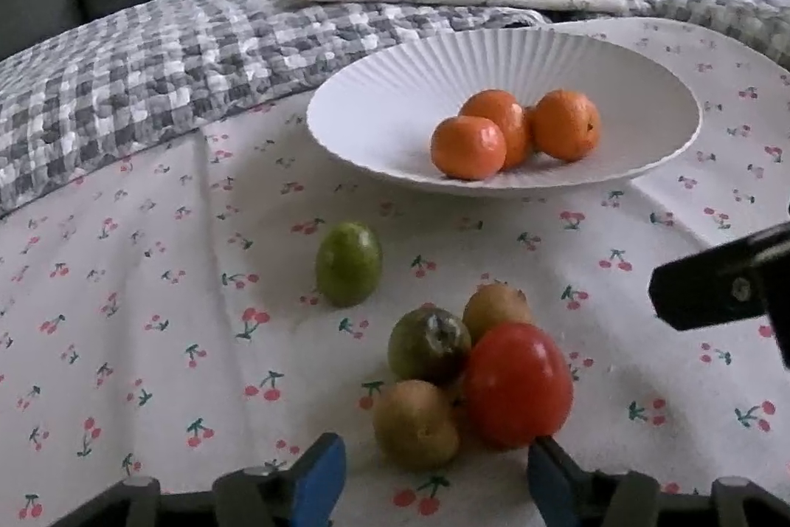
**If this image were projected onto a thin translucent screen, which side of the lone green fruit near 347,261 would the red tomato near 517,385 seem to be on, left or right, to someone standing behind the screen?**
Left

**Would pushing the lone green fruit near 347,261 toward the red tomato near 517,385 send it rightward in this image?**
Yes

